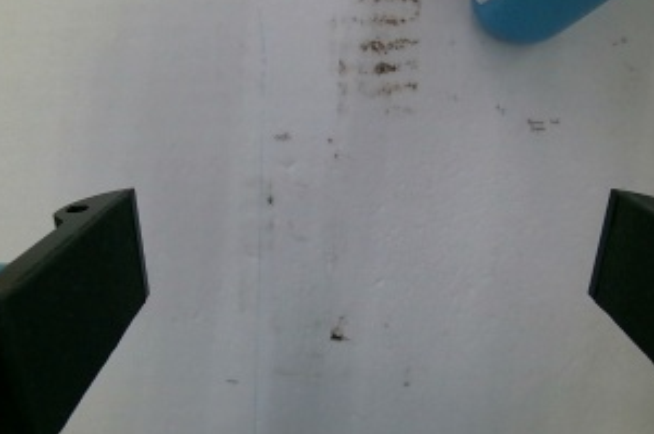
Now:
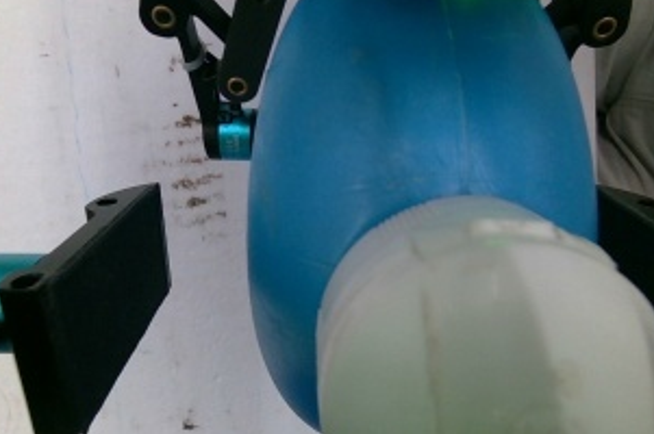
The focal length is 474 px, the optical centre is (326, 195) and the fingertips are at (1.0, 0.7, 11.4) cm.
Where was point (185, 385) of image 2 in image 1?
[341, 284]
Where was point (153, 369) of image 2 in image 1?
[305, 262]
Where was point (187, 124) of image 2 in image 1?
out of view
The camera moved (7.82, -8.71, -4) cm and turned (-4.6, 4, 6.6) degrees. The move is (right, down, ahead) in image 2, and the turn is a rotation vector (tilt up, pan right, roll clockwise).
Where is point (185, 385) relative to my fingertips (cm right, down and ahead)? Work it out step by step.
In image 1: (341, 284)
Lens distortion: small
Corrected for the turn = (341, 284) rotated by (4.6, -4, -6.6) degrees = (316, 245)
Disparity in y = 245 - 385 = -140 px
Pixels from centre = 245 - 195 = 50 px
Depth = (focal length × move down - pixels from centre × move ahead) / disparity = (474 × (-8.71) - 50 × (-4)) / (-140) = (-4128.54 - (-200)) / (-140) = -3928.54 / (-140) = 28.1 cm
Right of the camera = (x - centre x) × depth / focal length = (185 - 326) × 28.1 / 474 = -8.4 cm
Down from the camera = (y - centre y) × depth / focal length = (385 - 195) × 28.1 / 474 = 11.3 cm
Offset = (right, down, depth) - fingertips = (-8.4, 11.3, 28.1) - (1.0, 0.7, 11.4) = (-9.4, 10.6, 16.7) cm
Would the fingertips close on that exact spot? no
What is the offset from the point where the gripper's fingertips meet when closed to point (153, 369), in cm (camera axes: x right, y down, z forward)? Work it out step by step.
In image 1: (305, 262)
Lens distortion: small
Corrected for the turn = (305, 262) rotated by (4.6, -4, -6.6) degrees = (278, 228)
Disparity in y = 228 - 369 = -141 px
Pixels from centre = 228 - 195 = 33 px
Depth = (focal length × move down - pixels from centre × move ahead) / disparity = (474 × (-8.71) - 33 × (-4)) / (-141) = (-4128.54 - (-132)) / (-141) = -3996.54 / (-141) = 28.3 cm
Right of the camera ≈ -10.5 cm
Down from the camera ≈ 10.6 cm
Offset = (right, down, depth) - fingertips = (-10.5, 10.6, 28.3) - (1.0, 0.7, 11.4) = (-11.5, 9.9, 16.9) cm
Would the fingertips close on that exact spot? no
